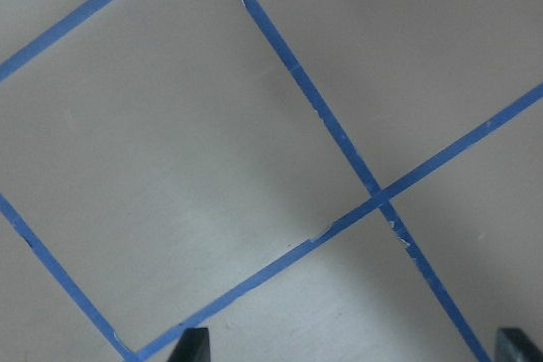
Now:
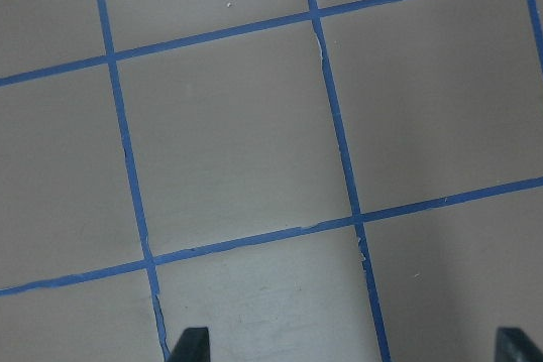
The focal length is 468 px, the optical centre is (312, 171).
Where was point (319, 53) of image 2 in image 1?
out of view
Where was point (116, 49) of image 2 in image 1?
out of view
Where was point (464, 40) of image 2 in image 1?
out of view
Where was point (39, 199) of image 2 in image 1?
out of view
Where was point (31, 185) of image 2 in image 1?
out of view
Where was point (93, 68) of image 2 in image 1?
out of view
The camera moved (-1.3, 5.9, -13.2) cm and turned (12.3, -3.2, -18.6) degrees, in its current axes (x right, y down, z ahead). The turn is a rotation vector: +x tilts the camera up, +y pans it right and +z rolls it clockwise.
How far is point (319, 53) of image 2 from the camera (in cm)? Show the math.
In image 1: out of view, so can't triangulate
Depth by eye ~ 53.4 cm
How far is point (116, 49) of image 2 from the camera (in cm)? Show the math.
In image 1: out of view, so can't triangulate
Depth by eye ~ 53.9 cm
